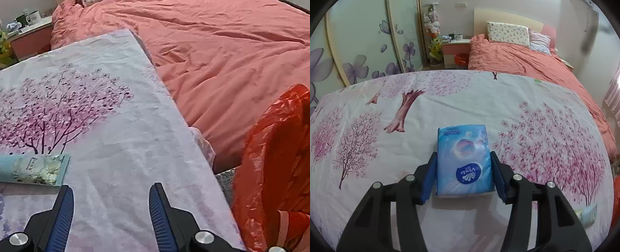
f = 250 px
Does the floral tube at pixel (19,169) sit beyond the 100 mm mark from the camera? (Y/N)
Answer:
Y
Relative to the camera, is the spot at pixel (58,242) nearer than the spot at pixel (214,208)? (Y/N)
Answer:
Y
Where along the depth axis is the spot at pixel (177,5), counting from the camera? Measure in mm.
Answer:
1369 mm or so.
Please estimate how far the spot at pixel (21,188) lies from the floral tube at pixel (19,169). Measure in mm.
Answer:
Close to 17 mm.
